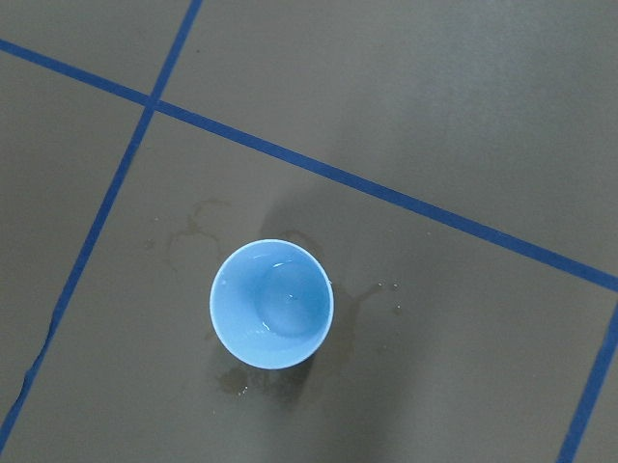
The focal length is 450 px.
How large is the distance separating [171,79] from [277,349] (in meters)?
0.248

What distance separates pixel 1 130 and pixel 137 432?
0.977 feet

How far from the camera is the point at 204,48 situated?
38.5 cm

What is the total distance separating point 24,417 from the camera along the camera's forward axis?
0.376 metres

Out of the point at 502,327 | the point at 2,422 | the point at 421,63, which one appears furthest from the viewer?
the point at 2,422

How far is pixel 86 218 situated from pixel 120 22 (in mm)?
179

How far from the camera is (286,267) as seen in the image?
0.348m

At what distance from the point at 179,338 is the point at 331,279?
13.4 centimetres

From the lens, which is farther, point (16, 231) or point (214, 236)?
point (16, 231)

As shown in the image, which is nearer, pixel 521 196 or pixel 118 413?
pixel 521 196

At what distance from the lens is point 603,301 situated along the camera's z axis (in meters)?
0.316

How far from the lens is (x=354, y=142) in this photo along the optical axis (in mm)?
356

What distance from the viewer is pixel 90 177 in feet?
1.277

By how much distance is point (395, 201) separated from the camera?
347mm

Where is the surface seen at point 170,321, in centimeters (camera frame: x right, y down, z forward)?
(-11.4, 7.5, 36.5)

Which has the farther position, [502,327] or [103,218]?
[103,218]

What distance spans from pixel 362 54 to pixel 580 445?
0.332m

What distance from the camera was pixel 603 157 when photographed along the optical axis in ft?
1.068

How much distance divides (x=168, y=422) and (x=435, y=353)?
0.217 metres

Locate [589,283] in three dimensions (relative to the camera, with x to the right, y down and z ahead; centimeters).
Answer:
(20.1, 3.8, 31.9)

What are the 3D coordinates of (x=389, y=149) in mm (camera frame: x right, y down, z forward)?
(63, -64, 351)

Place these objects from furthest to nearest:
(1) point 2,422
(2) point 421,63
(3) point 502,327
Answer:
(1) point 2,422, (2) point 421,63, (3) point 502,327

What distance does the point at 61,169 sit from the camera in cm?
39.4
